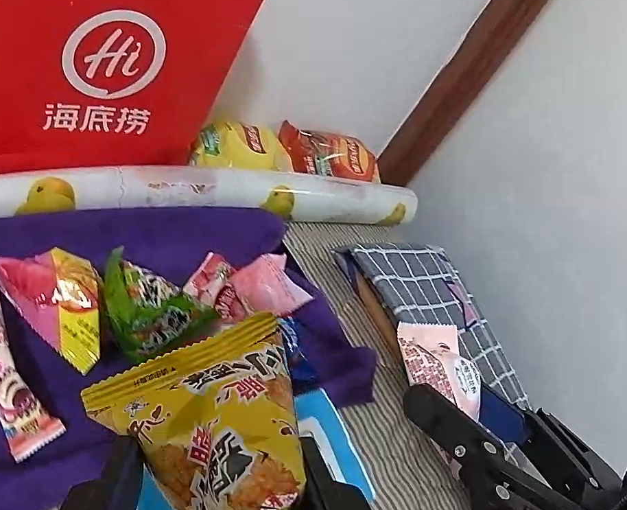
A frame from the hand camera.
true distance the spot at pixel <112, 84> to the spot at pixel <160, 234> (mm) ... 145
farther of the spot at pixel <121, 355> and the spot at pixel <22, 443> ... spot at pixel <121, 355>
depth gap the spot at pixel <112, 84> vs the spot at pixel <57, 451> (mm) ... 106
